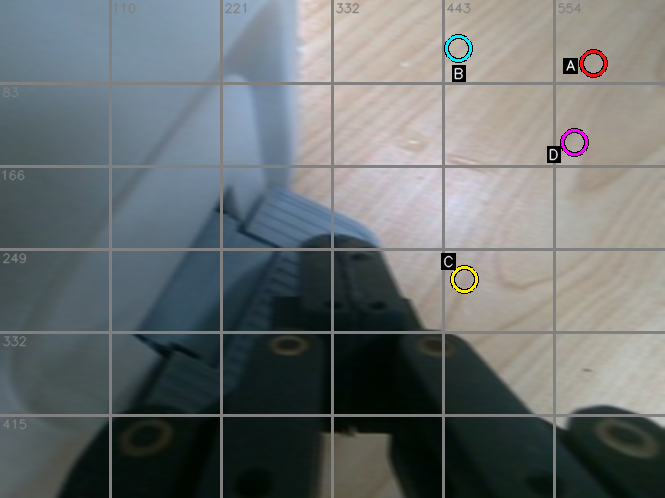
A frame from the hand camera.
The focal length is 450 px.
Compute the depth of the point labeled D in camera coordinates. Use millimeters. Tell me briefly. 152 mm or so.
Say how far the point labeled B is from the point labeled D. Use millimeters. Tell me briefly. About 53 mm.
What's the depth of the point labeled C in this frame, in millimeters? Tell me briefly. Around 129 mm.
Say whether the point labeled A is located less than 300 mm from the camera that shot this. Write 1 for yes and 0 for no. 1
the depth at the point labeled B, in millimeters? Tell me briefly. 169 mm, roughly.
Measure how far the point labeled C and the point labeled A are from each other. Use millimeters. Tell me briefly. Somewhere around 100 mm.
